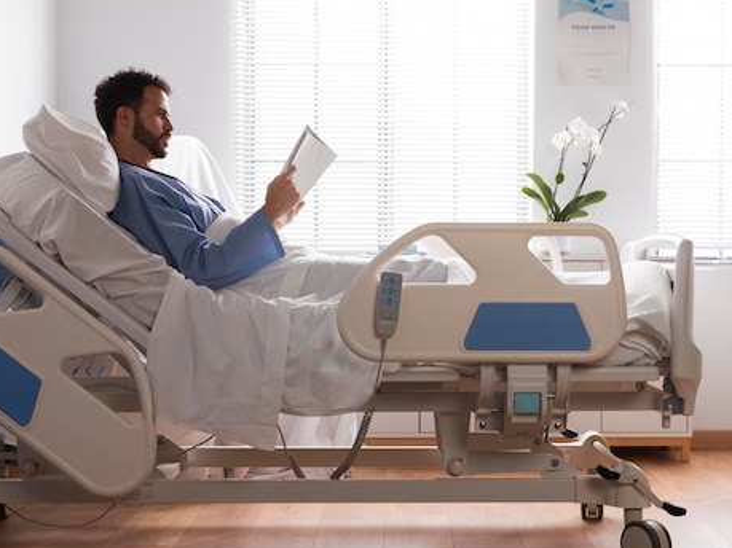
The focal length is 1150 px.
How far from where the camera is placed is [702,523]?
10.0 ft

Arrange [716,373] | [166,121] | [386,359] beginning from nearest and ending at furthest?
1. [386,359]
2. [166,121]
3. [716,373]

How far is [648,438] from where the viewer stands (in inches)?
159

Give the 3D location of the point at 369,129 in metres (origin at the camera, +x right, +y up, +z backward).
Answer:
(0.01, 0.57, -4.54)

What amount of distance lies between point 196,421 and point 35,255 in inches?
19.8

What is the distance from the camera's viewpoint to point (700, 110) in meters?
4.52

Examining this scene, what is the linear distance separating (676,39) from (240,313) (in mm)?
2708

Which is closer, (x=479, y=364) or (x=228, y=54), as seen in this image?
(x=479, y=364)

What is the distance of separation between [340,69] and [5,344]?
7.94ft

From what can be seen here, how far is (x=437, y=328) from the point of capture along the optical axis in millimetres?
2395

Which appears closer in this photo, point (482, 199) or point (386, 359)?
point (386, 359)

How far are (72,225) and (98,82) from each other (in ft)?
6.56

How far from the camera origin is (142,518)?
319cm

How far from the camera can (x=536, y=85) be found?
14.5 ft

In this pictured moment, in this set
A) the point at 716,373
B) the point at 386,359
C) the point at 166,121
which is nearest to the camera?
the point at 386,359

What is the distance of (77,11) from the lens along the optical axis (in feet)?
14.5

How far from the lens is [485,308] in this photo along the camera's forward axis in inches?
94.3

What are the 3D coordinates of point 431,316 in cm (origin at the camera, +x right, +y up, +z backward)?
(14, -9, -240)

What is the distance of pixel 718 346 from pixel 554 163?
951 mm

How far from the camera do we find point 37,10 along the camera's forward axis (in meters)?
4.22

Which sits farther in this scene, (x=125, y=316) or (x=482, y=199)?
(x=482, y=199)

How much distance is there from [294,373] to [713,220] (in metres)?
2.59

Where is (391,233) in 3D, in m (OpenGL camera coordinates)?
(0.10, 0.16, -4.54)
